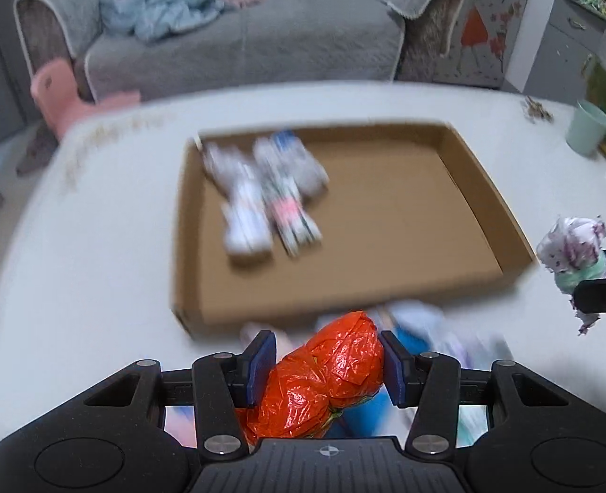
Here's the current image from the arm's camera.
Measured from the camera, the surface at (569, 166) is 44.0 cm away.
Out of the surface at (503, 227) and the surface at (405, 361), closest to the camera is the surface at (405, 361).
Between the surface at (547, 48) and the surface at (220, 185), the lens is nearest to the surface at (220, 185).
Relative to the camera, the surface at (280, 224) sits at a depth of 32.0 cm.
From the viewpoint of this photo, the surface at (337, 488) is 4.7 cm away.
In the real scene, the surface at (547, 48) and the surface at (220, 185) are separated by 155.5 cm, point to point.
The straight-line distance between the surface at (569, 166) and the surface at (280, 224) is 47.4 cm.
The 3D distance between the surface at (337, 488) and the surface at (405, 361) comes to 6.5 cm.
